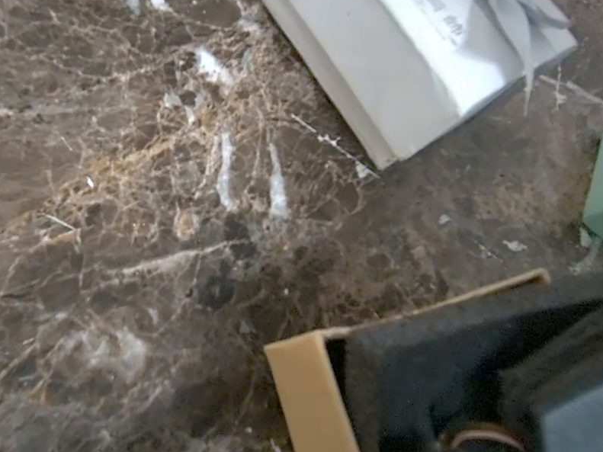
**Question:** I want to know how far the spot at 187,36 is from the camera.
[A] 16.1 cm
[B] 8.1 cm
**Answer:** [A] 16.1 cm

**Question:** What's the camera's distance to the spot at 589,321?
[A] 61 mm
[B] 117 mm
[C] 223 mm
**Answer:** [B] 117 mm

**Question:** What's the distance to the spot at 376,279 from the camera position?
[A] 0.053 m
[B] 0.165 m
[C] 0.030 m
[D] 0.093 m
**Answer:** [B] 0.165 m

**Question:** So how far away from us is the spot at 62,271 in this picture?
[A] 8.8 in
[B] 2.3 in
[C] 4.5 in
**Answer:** [C] 4.5 in

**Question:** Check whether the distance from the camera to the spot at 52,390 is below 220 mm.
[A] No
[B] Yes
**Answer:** [B] Yes

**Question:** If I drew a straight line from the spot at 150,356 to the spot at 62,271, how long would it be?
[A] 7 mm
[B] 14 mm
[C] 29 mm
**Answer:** [C] 29 mm

